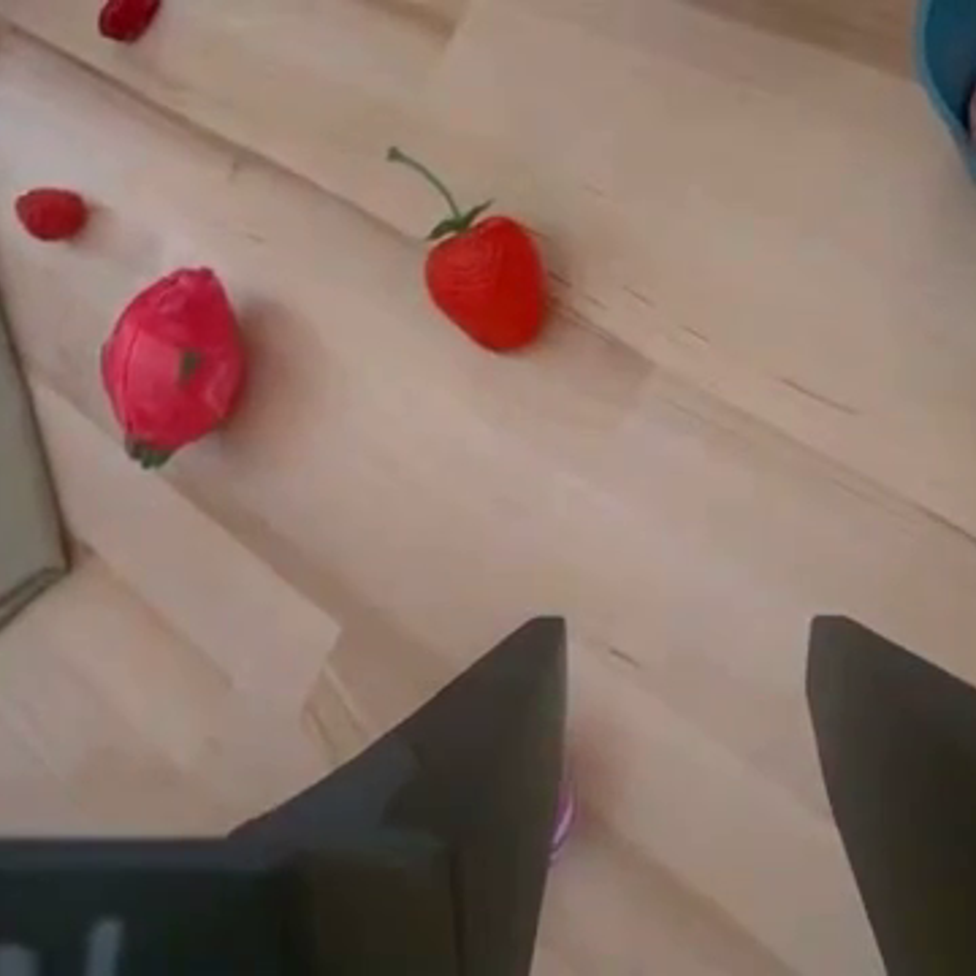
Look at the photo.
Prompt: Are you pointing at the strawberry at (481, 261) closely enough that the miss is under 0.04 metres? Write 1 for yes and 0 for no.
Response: 0

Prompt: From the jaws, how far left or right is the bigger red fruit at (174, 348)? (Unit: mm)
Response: 172 millimetres to the left

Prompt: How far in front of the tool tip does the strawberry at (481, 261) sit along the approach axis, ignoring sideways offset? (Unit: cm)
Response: 19 centimetres

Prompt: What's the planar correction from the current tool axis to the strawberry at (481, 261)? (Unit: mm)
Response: 54 millimetres to the left and 27 millimetres up

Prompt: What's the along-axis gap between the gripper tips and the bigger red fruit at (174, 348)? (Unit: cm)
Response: 22 centimetres

